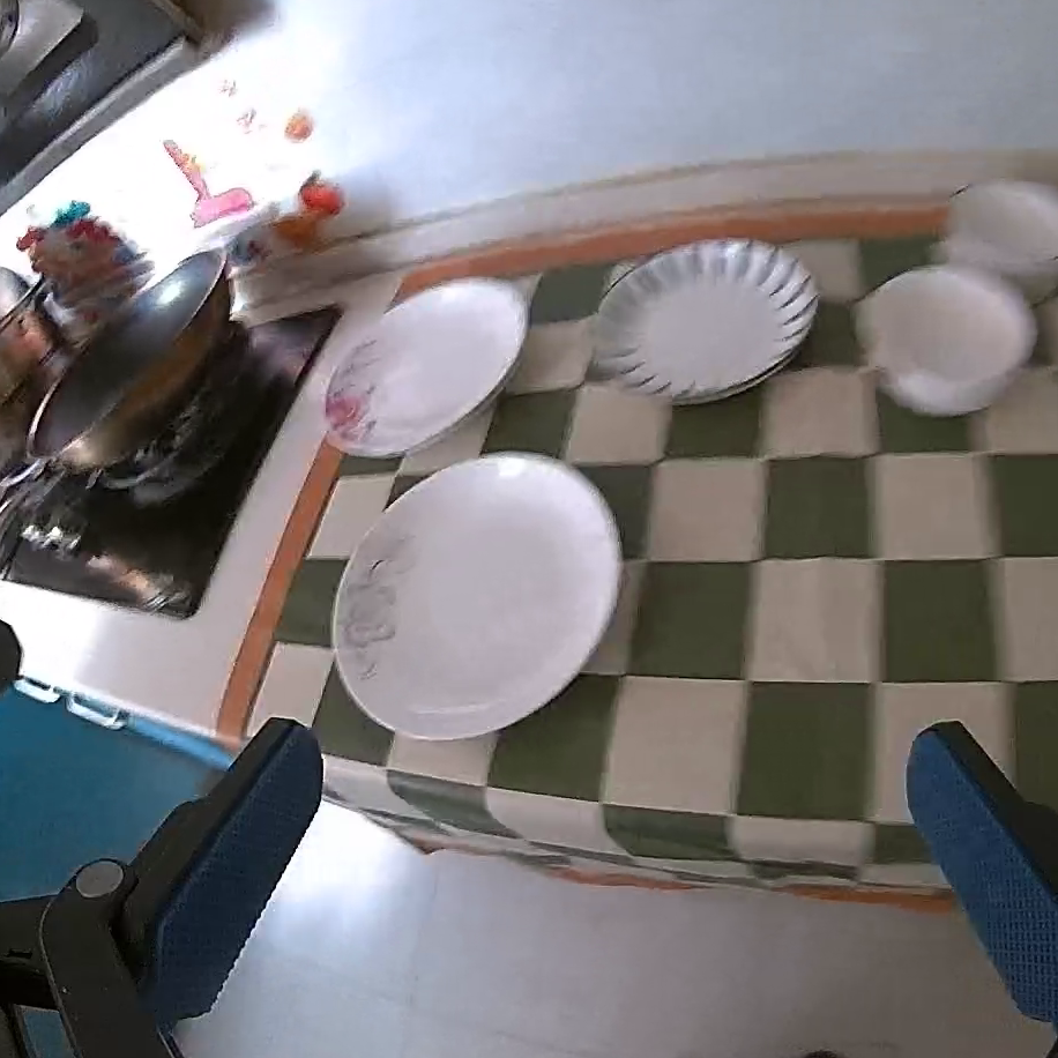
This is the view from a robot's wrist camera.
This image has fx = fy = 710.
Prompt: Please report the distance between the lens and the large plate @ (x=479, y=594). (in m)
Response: About 0.502 m.

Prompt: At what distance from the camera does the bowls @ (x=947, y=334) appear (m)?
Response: About 0.471 m.

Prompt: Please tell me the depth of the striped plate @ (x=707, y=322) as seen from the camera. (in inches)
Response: About 23.0 in.

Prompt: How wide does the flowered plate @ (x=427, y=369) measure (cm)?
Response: About 22.2 cm.

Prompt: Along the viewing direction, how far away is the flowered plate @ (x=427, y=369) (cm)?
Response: About 67.1 cm.

